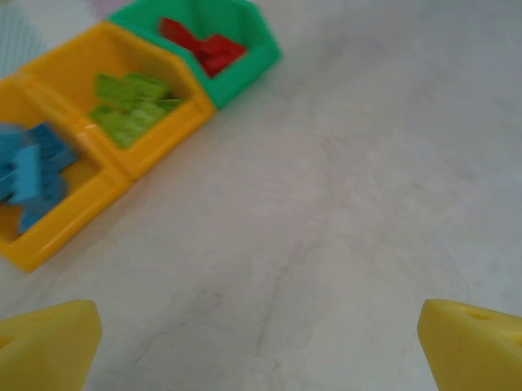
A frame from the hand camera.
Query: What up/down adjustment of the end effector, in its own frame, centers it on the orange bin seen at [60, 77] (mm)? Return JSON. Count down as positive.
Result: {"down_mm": -35}
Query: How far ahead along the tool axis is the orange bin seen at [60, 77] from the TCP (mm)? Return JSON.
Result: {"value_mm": 326}
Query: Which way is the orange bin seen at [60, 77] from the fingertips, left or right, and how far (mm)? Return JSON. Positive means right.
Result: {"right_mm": -228}
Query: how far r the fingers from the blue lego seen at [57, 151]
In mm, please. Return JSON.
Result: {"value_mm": 349}
